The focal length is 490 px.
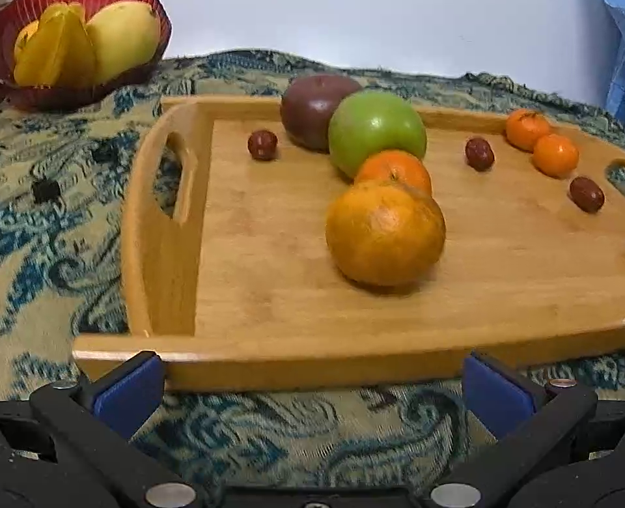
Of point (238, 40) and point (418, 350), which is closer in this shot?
point (418, 350)

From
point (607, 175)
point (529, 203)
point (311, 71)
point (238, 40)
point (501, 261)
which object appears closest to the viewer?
point (501, 261)

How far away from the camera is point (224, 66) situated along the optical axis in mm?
526

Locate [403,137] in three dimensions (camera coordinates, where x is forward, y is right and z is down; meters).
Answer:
(0.265, 0.052, -0.065)

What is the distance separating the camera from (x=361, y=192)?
202 millimetres

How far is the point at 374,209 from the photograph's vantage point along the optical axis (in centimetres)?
19.6

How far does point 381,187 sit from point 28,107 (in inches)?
15.75

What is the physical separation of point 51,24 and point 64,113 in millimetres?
91

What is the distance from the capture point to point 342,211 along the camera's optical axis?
0.201 m

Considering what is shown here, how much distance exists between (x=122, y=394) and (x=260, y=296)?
0.107m

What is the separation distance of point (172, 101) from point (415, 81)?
1.175ft

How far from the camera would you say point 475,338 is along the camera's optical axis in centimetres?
18.0

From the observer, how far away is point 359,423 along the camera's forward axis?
0.585ft

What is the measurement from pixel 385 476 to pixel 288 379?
51 millimetres

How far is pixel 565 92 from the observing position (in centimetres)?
75.9

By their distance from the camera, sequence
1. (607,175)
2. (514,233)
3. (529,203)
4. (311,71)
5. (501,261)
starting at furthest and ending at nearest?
(311,71)
(607,175)
(529,203)
(514,233)
(501,261)

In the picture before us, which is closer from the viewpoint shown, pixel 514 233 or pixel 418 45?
pixel 514 233

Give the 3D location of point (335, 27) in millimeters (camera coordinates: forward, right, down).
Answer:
(666, 34, -335)

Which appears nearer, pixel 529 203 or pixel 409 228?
pixel 409 228

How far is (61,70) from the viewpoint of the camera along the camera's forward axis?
1.268 ft

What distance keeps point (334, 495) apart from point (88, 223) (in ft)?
0.776

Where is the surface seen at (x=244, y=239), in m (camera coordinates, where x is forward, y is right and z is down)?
(0.246, -0.035, -0.007)

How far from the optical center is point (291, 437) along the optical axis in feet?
0.554
